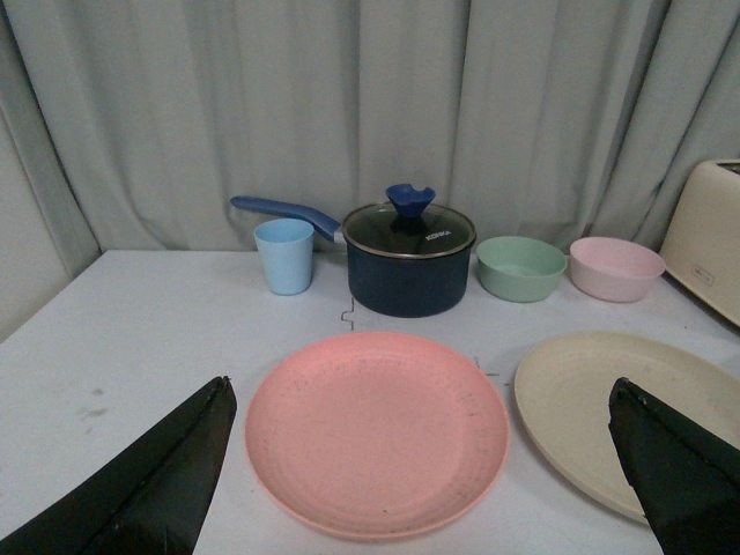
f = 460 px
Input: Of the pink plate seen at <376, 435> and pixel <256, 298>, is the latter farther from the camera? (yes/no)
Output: Yes.
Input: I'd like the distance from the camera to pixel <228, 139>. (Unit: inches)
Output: About 23.9in.
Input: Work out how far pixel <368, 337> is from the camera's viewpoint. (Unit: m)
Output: About 0.505m.
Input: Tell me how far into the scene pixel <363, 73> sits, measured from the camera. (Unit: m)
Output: About 0.548m.
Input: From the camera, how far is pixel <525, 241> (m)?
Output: About 0.675m.
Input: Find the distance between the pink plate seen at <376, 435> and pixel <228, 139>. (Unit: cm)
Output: About 42.4cm.
